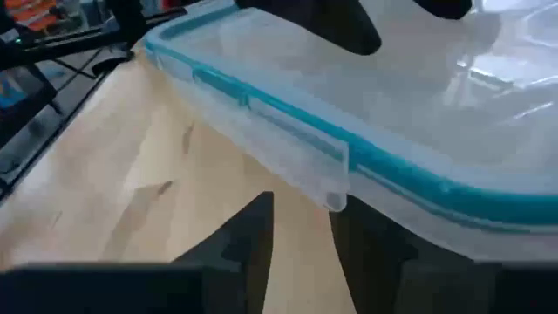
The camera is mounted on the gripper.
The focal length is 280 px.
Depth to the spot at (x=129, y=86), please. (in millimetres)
369
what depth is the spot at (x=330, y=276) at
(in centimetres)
13.0
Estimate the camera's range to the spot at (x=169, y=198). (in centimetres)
19.3
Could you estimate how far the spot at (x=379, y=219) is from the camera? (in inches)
3.2
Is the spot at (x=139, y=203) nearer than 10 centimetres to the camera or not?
no
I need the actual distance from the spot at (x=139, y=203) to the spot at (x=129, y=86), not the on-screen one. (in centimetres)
23.7
